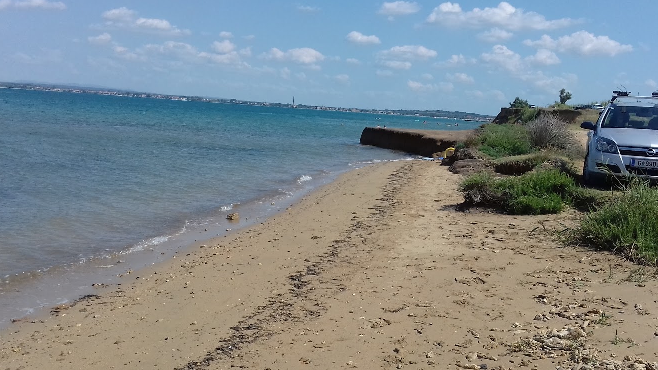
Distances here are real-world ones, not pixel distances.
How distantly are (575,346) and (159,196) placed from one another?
36.6ft

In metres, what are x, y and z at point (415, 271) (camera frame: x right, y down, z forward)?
(1.00, 1.00, 6.44)

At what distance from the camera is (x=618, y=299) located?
499 centimetres

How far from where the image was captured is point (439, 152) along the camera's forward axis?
26.6 m

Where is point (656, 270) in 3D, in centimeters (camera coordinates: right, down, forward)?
(339, 89, 567)

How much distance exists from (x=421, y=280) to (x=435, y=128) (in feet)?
220

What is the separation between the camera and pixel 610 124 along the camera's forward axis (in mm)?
9879

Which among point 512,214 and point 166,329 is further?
point 512,214

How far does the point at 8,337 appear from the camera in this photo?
580 cm

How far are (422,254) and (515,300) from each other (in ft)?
6.57

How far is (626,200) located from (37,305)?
23.7 feet

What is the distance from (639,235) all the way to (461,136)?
2268 cm

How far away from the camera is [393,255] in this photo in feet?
23.9

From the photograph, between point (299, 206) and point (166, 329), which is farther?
point (299, 206)

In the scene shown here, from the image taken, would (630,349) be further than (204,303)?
No

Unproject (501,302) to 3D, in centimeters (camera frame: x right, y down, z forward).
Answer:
(162, 110, 520)

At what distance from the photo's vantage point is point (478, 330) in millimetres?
4612

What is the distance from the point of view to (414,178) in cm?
1633

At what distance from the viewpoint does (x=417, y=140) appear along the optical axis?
103ft

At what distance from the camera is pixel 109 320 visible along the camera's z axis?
601 centimetres

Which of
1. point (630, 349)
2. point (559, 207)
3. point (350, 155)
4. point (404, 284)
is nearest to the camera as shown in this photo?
point (630, 349)

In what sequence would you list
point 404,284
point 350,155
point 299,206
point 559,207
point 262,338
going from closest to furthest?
point 262,338
point 404,284
point 559,207
point 299,206
point 350,155

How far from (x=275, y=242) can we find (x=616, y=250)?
4983 millimetres
